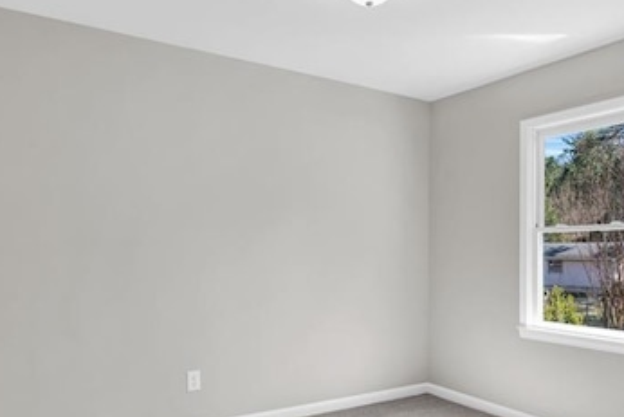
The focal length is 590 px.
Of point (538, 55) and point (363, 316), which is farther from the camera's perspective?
point (363, 316)

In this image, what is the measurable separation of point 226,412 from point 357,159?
2.08 m

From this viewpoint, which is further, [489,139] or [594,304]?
[489,139]

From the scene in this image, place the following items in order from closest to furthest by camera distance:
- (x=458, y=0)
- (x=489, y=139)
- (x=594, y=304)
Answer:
1. (x=458, y=0)
2. (x=594, y=304)
3. (x=489, y=139)

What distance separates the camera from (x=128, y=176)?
3.64 meters

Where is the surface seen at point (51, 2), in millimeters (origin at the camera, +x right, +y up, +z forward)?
(-1341, 1061, 3261)

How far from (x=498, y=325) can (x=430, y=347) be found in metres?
0.83

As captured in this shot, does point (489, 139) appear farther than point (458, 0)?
Yes

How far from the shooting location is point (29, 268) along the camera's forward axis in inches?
131

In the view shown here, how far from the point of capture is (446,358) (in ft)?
15.1

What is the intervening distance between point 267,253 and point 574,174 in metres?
2.14

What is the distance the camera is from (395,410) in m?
4.25

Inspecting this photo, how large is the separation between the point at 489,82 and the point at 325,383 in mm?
2546

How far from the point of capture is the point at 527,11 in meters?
3.10

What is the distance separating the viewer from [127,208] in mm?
3617

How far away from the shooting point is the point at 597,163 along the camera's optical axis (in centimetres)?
361

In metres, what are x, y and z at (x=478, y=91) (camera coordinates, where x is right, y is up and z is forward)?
(1.28, 0.89, 4.44)

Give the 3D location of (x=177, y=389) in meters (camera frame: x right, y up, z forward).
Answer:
(-0.84, -1.14, 3.72)

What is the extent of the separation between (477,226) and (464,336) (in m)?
0.87

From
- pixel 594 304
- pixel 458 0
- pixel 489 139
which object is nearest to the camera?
pixel 458 0

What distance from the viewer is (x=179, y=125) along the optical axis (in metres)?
3.83

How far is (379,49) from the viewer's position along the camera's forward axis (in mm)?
3778

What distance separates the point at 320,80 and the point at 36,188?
2061 mm
